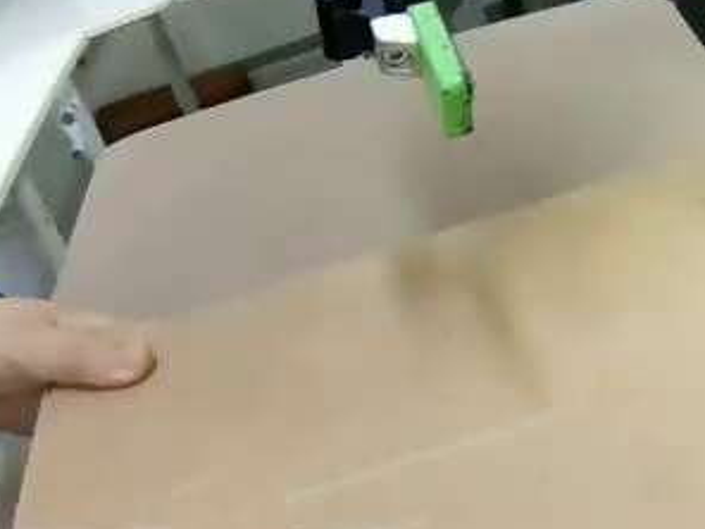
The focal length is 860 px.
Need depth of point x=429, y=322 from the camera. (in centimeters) Along the camera's viewing axis, point x=429, y=322 is 30.5 cm out.
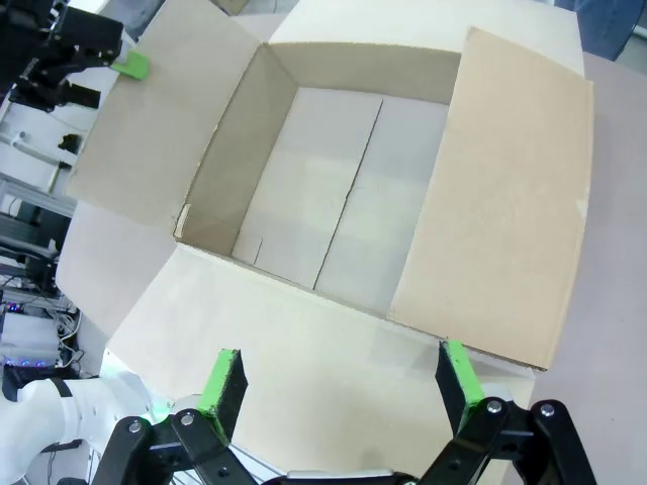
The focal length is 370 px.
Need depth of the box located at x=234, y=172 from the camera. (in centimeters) Along the camera's viewing axis, the box located at x=234, y=172 is 40.3 cm out.
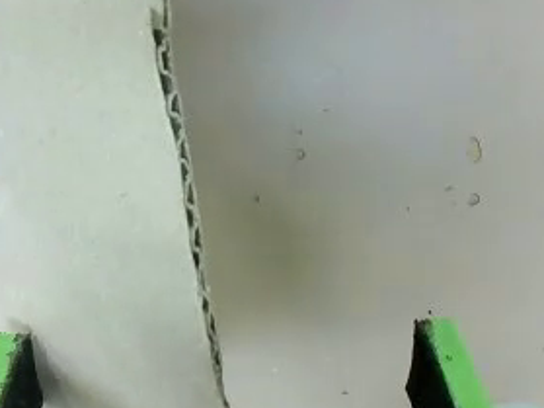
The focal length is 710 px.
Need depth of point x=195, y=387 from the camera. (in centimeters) Along the camera's viewing axis, point x=195, y=387 is 12.0 cm out.
